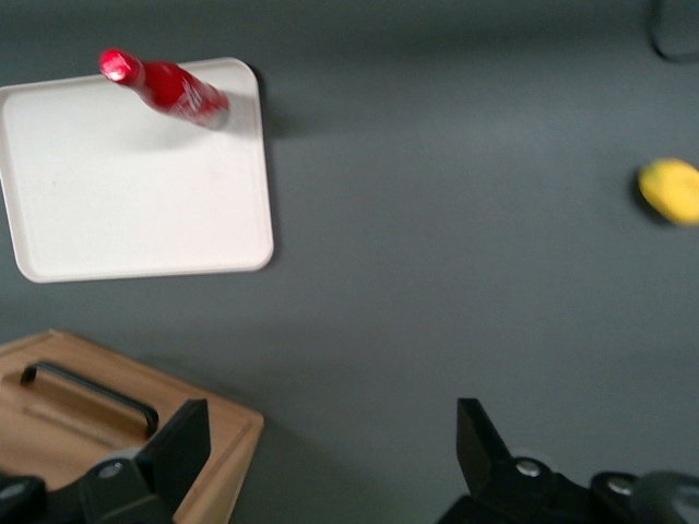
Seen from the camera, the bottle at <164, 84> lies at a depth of 40.9 centimetres.
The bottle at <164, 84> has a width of 5.1 centimetres.
